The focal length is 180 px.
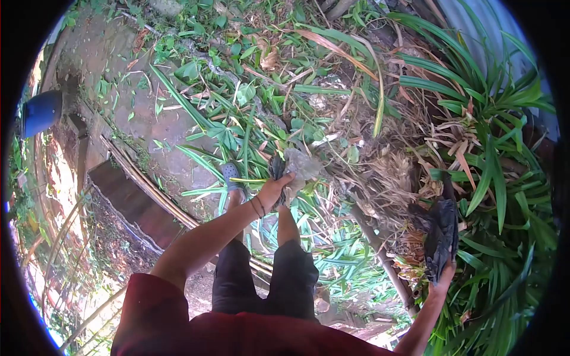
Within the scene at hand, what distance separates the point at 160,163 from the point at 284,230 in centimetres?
100.1

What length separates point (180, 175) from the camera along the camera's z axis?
1108 millimetres

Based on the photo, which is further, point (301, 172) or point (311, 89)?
point (311, 89)

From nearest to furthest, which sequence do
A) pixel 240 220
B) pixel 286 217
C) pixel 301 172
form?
pixel 240 220, pixel 301 172, pixel 286 217

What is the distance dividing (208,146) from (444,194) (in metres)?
1.178

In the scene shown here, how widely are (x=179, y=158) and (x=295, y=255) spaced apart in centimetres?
94.0

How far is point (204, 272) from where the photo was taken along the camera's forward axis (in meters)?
1.393

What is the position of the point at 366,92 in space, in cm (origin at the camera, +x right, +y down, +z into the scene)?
(35.1, -40.4, 68.8)

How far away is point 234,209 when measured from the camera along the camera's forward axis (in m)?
0.402

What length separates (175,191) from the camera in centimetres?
116.6

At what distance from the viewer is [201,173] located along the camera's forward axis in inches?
43.56

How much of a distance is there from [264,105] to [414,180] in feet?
2.508

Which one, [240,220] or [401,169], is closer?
[240,220]

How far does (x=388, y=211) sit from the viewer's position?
79.8cm

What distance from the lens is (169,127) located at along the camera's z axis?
0.974 m

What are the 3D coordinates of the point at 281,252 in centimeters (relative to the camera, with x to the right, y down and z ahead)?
(-2.5, 29.0, 72.3)

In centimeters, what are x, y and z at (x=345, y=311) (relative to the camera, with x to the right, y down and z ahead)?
(78.2, 174.7, 193.3)

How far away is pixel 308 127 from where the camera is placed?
0.762 m

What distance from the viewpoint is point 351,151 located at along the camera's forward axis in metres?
0.863

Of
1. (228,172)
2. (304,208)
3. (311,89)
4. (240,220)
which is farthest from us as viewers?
(304,208)

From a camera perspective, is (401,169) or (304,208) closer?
(401,169)

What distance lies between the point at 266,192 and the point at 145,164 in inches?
46.93

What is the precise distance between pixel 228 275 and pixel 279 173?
0.446 metres
